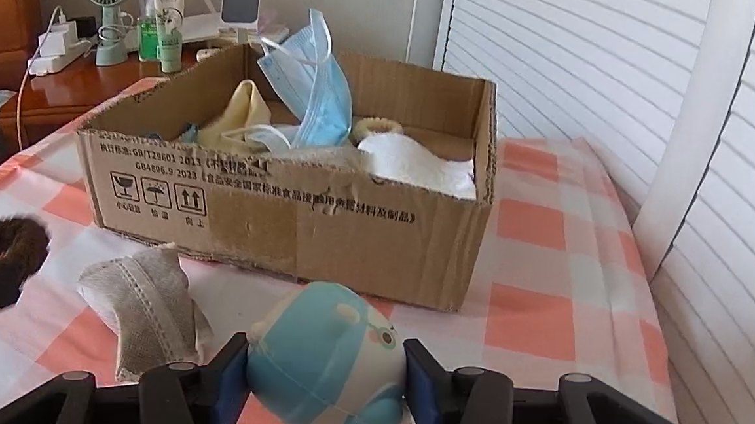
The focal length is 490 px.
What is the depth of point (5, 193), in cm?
34.8
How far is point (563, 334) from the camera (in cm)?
26.2
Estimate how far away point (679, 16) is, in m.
0.333
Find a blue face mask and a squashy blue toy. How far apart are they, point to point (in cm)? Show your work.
Blue face mask: at (302, 70), depth: about 37.2 cm
Squashy blue toy: at (328, 359), depth: about 11.4 cm
Gap across the image: about 16.1 cm
Depth gap = 37.2 - 11.4 = 25.8 cm
Total distance = sqrt(gap across the image^2 + depth gap^2) = sqrt(16.1^2 + 25.8^2) = 30.4 cm
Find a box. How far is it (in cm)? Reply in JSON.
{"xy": [291, 218], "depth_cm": 26.4}
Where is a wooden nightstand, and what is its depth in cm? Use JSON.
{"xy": [51, 99], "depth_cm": 66.3}
